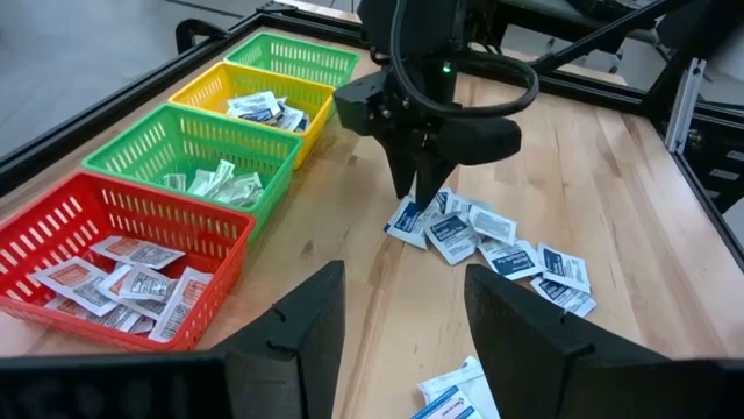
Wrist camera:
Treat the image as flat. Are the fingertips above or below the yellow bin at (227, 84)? below
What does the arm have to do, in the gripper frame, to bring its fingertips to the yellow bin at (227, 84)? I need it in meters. left by 0.196m, up by 0.047m and forward by 0.397m
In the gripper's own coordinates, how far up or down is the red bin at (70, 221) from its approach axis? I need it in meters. down by 0.049m
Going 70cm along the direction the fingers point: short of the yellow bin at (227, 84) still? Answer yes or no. no
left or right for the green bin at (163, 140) left
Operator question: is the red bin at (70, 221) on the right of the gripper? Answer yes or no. no
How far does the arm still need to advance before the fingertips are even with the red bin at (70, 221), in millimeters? 172mm
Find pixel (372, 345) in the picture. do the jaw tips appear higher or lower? higher
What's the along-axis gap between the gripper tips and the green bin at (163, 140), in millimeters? 282mm
